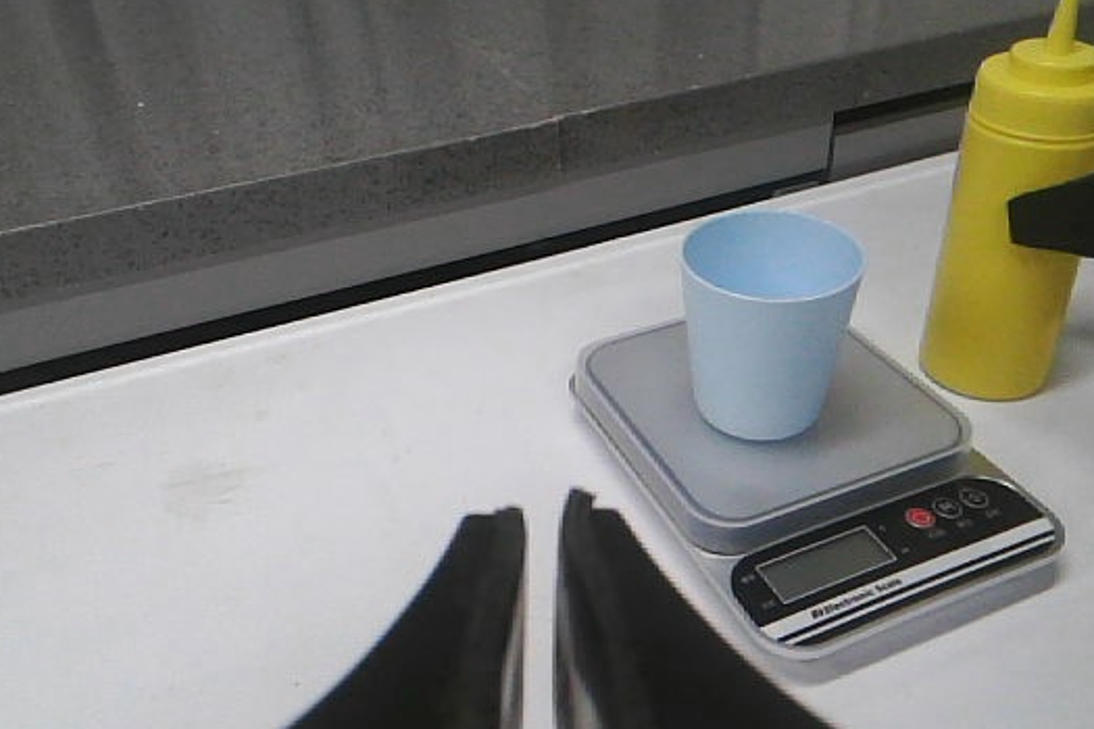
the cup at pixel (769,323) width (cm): 7
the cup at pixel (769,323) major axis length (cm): 10
